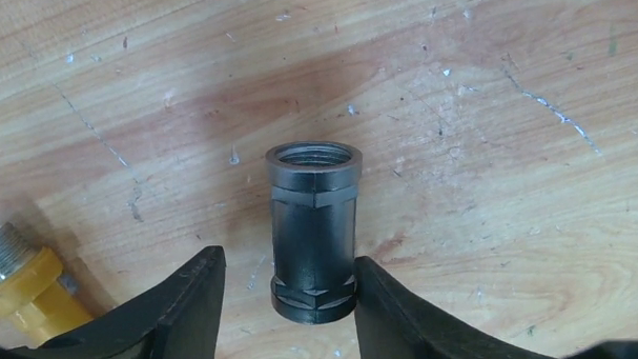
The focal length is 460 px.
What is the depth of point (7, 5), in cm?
12.8
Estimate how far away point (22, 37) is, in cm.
13.1
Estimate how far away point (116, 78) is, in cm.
13.5
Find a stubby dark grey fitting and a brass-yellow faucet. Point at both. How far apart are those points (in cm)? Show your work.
Stubby dark grey fitting: at (314, 230), depth: about 11.9 cm
Brass-yellow faucet: at (15, 272), depth: about 14.0 cm
Difference in the image plane: about 9.3 cm
Depth difference = 14.0 - 11.9 = 2.1 cm
Distance = sqrt(difference in the image plane^2 + depth difference^2) = sqrt(9.3^2 + 2.1^2) = 9.5 cm
